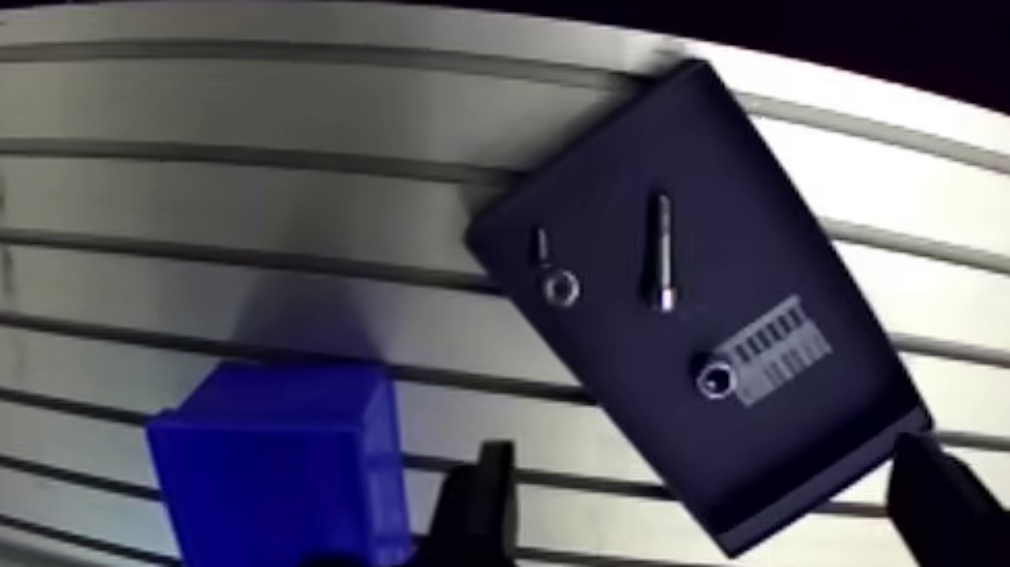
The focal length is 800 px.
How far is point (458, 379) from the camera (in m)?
0.39
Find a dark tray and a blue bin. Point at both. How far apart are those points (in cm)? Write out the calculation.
Dark tray: pixel (752, 454), depth ≈ 39.2 cm
Blue bin: pixel (317, 421), depth ≈ 31.7 cm
Difference across the image ≈ 19.7 cm
Depth difference = 39.2 − 31.7 = 7.5 cm
Total distance = √(difference across the image² + depth difference²) = √(19.7² + 7.5²) = 21.1 cm
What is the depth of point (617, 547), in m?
0.42
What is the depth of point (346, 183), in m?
0.34
